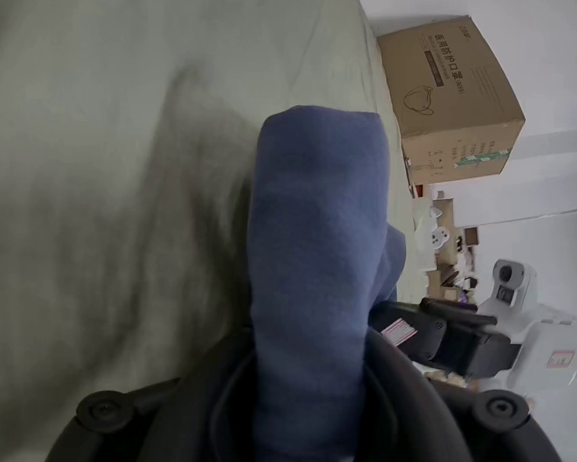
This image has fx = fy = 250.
Give me the range from the camera to pixel (336, 334). (Unit: inches)
=> 2.8 inches.
Pixel (310, 338) and pixel (221, 53): how much farther off is the second one? (Unit: inches)
=> 1.0 inches.
From the camera's point of view, how much farther is pixel (390, 6) than pixel (235, 21)? (Unit: inches)
=> 23.3 inches.
Can you tell how far pixel (360, 25) is from the camera? (Unit: inches)
=> 19.6 inches.
How far into the scene is pixel (434, 19), counting from the camera? (Unit: inches)
=> 27.7 inches.
Measure the straight-line distance from pixel (310, 338) to pixel (390, 6). (Unit: inches)
=> 48.4 inches.
